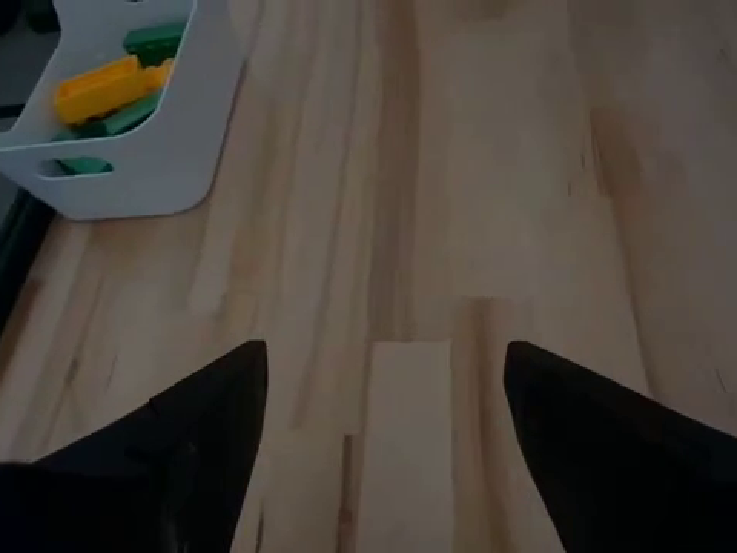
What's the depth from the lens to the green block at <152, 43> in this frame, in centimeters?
From where the picture was taken, the green block at <152, 43> is about 40.8 centimeters away.
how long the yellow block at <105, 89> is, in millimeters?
Measured end to end, the yellow block at <105, 89> is approximately 70 millimeters.
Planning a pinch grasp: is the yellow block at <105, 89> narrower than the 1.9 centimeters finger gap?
No.
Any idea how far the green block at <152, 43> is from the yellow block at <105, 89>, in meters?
The 3D distance between the green block at <152, 43> and the yellow block at <105, 89> comes to 0.073 meters.
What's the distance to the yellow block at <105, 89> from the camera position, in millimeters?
Relative to the camera, the yellow block at <105, 89> sits at a depth of 363 millimeters.
